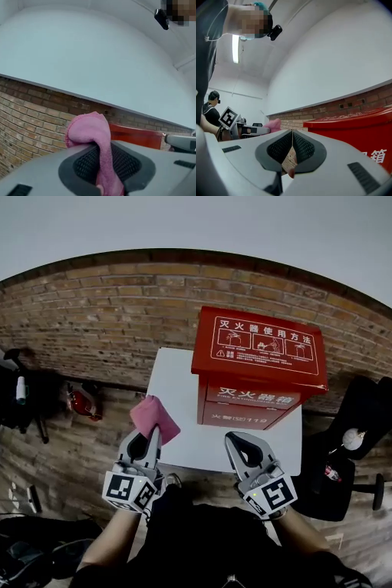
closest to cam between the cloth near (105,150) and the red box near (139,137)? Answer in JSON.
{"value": "cloth"}

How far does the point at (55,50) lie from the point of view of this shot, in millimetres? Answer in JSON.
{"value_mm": 533}

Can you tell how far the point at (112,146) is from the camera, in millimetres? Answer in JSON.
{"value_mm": 92}

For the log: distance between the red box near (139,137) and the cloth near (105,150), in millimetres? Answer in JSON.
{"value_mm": 260}

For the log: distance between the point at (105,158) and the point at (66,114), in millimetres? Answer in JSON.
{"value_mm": 561}

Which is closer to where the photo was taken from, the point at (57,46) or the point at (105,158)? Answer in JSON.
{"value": "point at (105,158)"}

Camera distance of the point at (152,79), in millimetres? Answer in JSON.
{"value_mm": 759}

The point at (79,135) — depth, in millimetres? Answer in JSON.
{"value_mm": 94}

